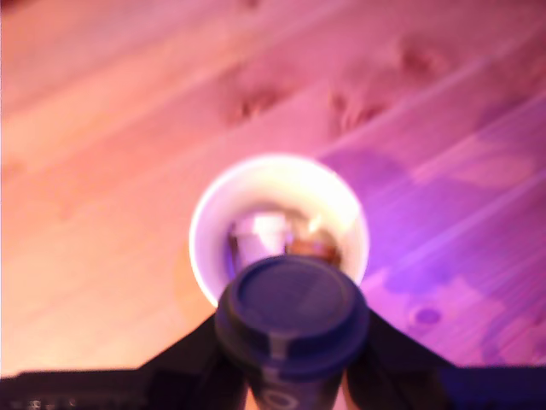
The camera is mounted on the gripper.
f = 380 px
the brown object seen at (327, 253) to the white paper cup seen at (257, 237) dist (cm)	4.2
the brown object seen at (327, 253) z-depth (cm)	22.2
